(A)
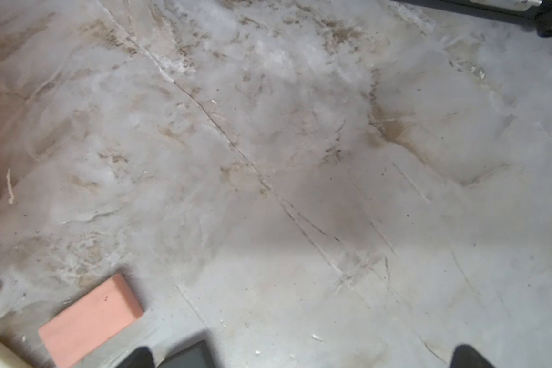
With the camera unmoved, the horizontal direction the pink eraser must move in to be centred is right.
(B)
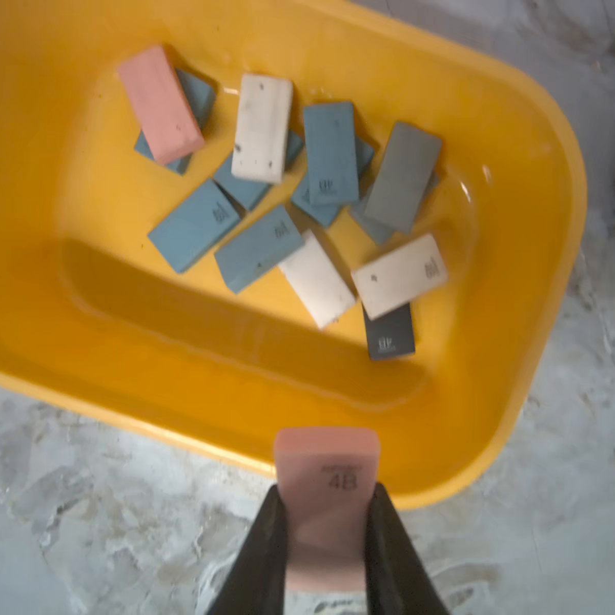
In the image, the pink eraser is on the left.
